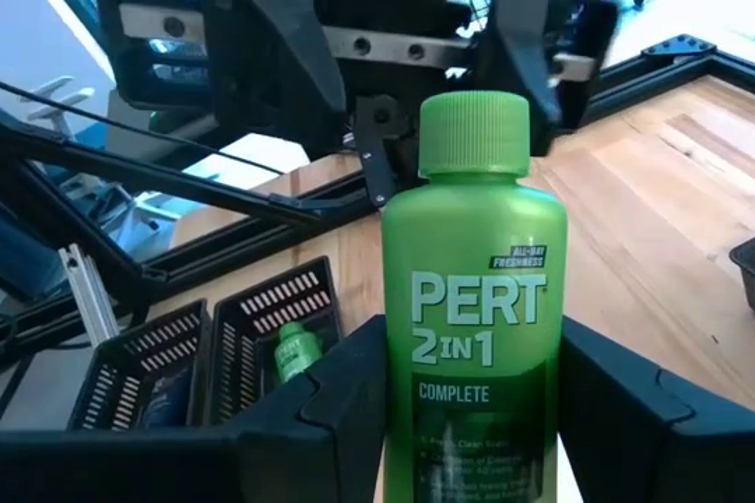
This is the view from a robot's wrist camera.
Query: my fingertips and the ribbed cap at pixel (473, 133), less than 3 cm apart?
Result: no
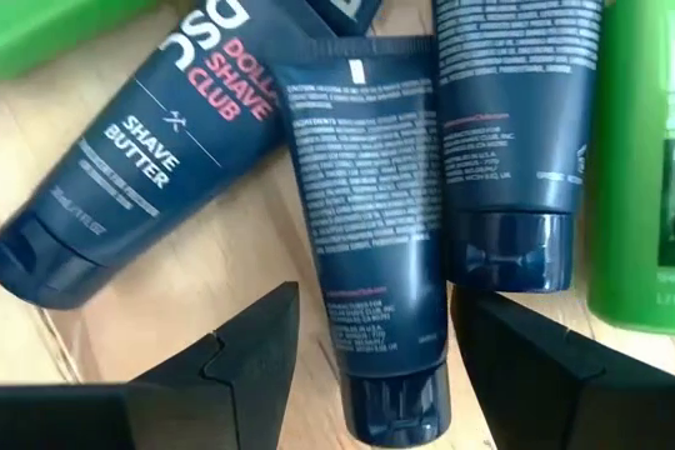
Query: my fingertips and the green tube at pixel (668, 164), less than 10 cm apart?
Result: yes
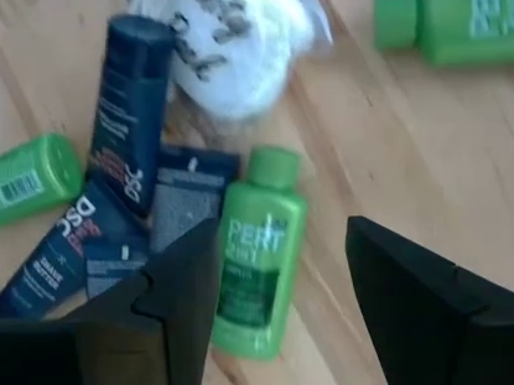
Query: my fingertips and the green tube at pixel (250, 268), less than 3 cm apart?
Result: no
